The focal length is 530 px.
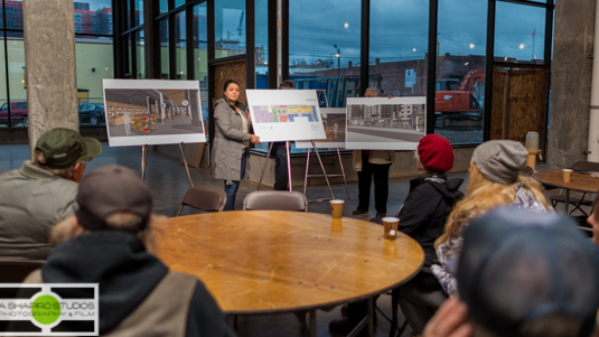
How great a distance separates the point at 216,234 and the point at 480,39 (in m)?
8.81

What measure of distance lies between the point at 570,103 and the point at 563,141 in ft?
1.91

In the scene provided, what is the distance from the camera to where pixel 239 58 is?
31.0 feet

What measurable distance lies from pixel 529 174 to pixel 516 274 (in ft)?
16.1

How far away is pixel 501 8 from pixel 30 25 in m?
8.59

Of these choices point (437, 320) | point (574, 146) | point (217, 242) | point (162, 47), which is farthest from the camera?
point (162, 47)

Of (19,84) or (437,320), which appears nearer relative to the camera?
(437,320)

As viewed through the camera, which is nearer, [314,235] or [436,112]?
[314,235]

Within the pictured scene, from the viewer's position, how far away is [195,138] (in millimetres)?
6233

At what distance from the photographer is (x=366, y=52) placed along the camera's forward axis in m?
9.04

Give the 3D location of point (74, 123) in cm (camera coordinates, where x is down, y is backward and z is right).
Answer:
(-43, -523, -219)

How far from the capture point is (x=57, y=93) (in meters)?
5.06

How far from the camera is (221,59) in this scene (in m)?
10.1

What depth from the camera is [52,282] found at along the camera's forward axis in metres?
1.19

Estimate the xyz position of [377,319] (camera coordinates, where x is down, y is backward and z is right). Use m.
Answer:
(1.00, -3.52, 0.52)

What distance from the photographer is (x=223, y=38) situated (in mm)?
10088

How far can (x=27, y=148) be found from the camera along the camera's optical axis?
1480 centimetres

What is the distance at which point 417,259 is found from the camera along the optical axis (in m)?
2.44

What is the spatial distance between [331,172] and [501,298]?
817 centimetres

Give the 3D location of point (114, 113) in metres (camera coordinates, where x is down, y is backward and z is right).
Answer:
(-0.59, -5.82, -2.00)

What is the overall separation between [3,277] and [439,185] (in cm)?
206

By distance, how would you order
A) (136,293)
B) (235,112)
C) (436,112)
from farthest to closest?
(436,112)
(235,112)
(136,293)
